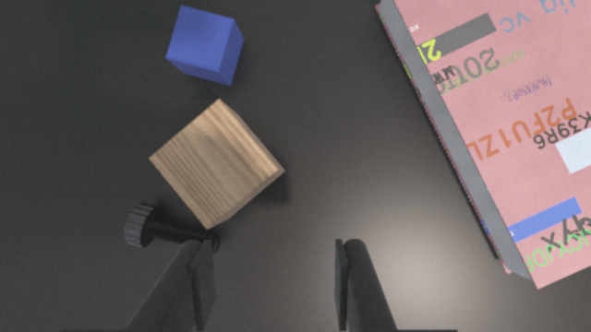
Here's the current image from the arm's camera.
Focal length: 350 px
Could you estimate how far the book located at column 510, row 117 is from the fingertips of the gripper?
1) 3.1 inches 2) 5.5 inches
2
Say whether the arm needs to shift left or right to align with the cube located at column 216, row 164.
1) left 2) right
1
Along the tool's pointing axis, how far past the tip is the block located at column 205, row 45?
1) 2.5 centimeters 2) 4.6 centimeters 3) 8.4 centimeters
3
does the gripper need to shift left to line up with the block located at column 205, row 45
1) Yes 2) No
1
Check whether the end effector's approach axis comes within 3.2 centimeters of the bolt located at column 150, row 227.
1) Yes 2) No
2
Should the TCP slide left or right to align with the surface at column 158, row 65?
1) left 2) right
1
